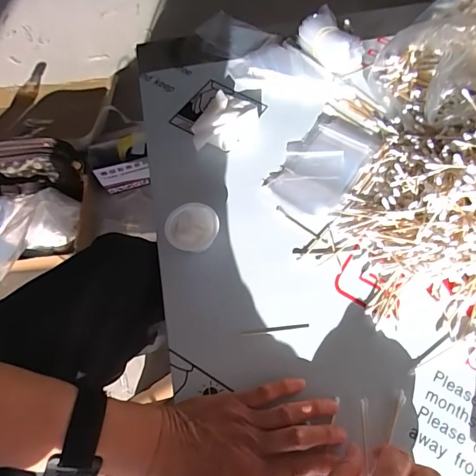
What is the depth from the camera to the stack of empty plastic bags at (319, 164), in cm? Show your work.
Edges: (347, 121), (291, 205)
Real size parallel to the image plane ~ 12.1 cm
Size in the image = sqrt((347 - 291)**2 + (205 - 121)**2) = 101 px
Focal length ~ 390 px
Distance from the camera = focal length * real size / size in the image = 390 * 12.1 / 101 = 46.7 cm
